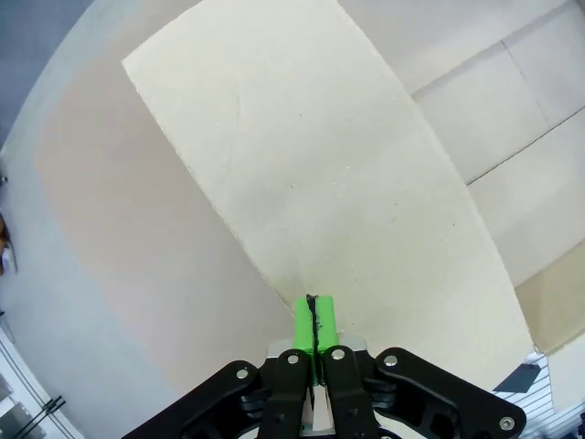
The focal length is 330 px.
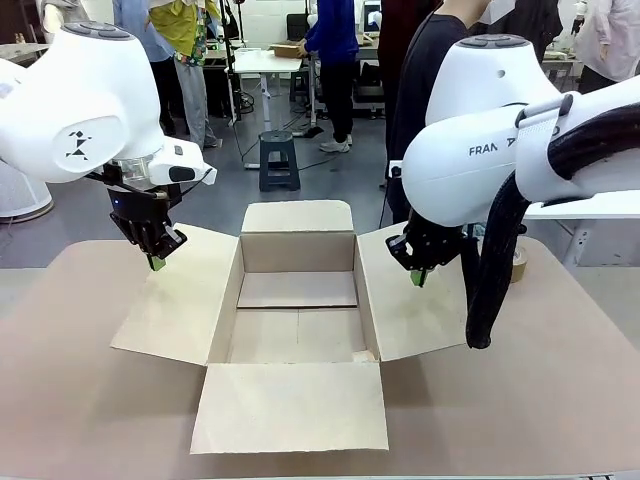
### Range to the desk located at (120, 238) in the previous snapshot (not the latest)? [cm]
It's roughly 38.6 centimeters from the lens.

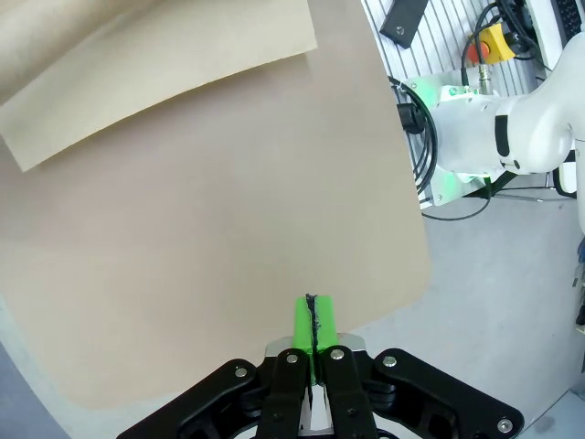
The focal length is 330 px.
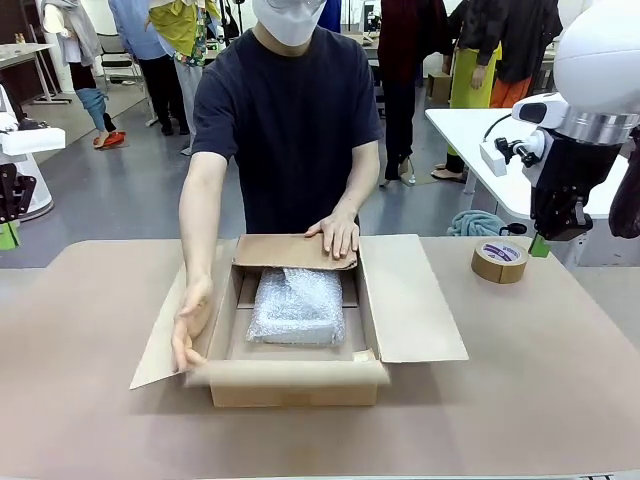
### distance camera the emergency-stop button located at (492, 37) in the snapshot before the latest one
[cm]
Roughly 47.1 centimeters.

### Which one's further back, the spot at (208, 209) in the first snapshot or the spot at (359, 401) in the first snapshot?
The spot at (208, 209) in the first snapshot lies farther out.

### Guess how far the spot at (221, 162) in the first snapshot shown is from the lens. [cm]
17.5 centimeters.

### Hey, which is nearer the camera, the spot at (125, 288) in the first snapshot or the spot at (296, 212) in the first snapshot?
It looks like the spot at (296, 212) in the first snapshot is nearer.

